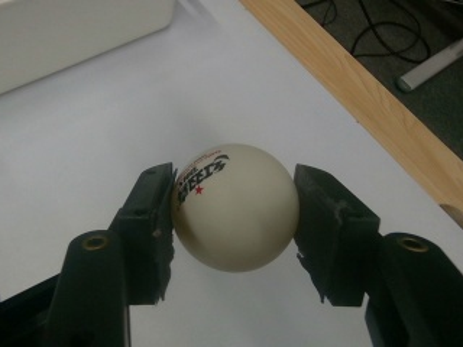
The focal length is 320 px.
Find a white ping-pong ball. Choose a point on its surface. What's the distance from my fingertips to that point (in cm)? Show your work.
Where the fingertips would meet: pixel (226, 191), depth ≈ 11.2 cm
White ping-pong ball: pixel (233, 208), depth ≈ 8.6 cm
Forward = object depth - fingertip depth = 8.6 - 11.2 = -2.6 cm
Right of the fingertips ≈ 0.0 cm
Down from the fingertips ≈ 0.3 cm
Distance = sqrt(forward^2 + right^2 + down^2) = sqrt((-2.6)^2 + 0.0^2 + 0.3^2) = 2.6 cm
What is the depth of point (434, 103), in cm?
125.0
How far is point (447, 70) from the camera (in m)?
1.34
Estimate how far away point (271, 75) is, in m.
0.37
